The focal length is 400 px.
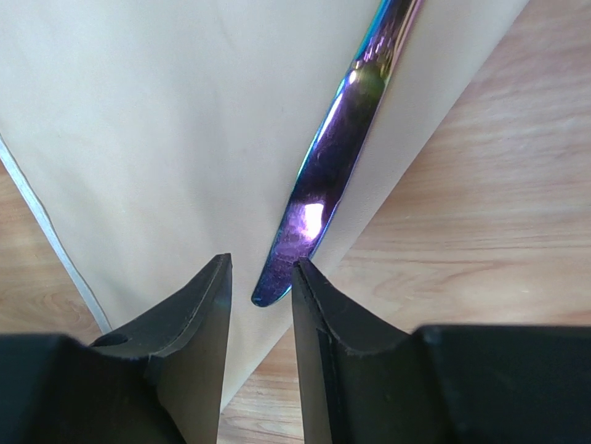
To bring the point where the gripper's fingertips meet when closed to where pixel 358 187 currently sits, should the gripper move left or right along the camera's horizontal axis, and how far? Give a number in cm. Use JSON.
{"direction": "right", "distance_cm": 3.8}

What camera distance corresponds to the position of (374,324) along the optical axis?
8.5 centimetres

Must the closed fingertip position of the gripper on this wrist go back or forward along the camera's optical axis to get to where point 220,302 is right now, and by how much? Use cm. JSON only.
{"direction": "back", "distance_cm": 3.8}

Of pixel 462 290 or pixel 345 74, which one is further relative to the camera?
pixel 462 290

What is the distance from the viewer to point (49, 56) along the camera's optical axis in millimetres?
167

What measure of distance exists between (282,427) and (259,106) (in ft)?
0.62

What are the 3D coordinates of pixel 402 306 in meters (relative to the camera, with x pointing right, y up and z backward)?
(0.046, -0.037, -0.176)

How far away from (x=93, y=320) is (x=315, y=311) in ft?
0.69

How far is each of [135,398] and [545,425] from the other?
44 millimetres

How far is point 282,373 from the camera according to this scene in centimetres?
21.8

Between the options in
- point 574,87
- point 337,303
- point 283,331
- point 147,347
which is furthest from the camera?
point 283,331

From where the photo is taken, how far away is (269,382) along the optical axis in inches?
8.83

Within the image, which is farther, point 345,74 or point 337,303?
point 345,74

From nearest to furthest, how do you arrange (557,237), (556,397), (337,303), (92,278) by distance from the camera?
1. (556,397)
2. (337,303)
3. (557,237)
4. (92,278)

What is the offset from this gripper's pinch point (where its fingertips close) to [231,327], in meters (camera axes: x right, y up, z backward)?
(-0.021, -0.040, -0.063)

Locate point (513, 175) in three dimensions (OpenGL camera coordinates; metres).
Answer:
(0.074, 0.016, -0.140)

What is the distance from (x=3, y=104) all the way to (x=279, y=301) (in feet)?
0.56

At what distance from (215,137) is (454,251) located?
10.5 cm

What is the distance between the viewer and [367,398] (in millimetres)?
52

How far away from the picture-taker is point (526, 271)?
154 mm

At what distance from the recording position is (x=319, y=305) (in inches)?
3.78

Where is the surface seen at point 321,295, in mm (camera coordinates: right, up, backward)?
(6, -19, -102)

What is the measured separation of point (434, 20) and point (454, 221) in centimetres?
7.0

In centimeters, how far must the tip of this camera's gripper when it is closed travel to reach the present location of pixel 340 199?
4.1

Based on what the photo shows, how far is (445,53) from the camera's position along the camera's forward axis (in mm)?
129

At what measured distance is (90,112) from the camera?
175 mm

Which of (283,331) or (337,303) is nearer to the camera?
(337,303)
